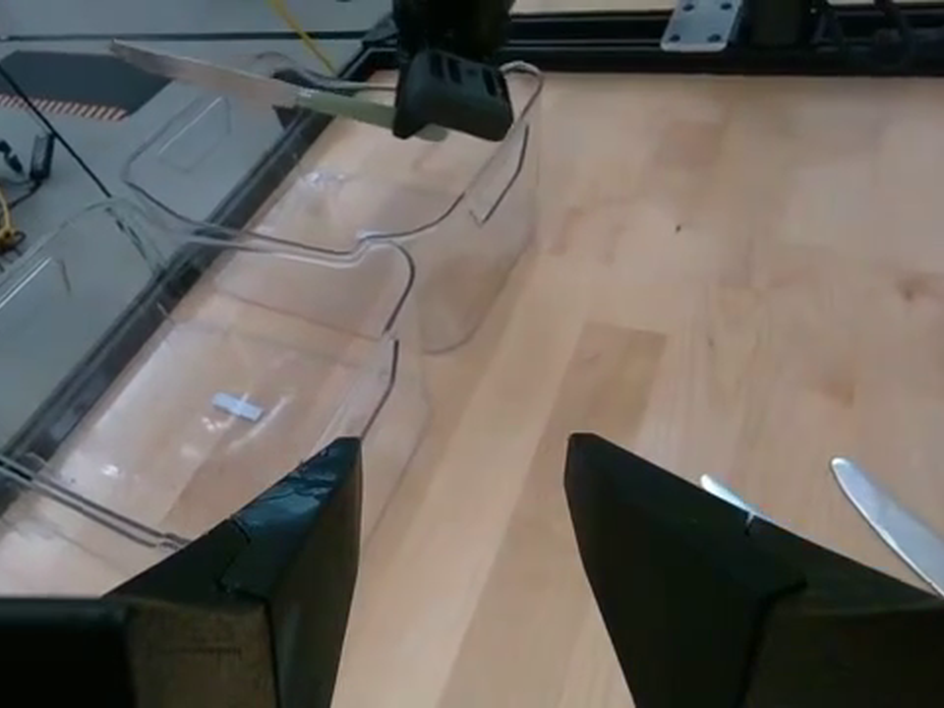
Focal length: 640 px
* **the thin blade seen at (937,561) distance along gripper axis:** 12 centimeters
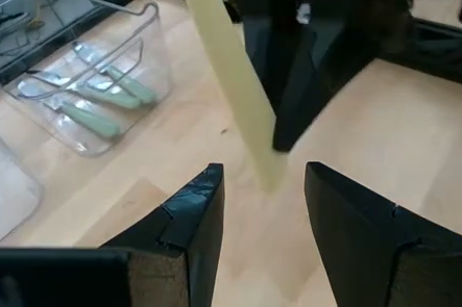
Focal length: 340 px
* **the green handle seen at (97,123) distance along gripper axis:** 29 centimeters
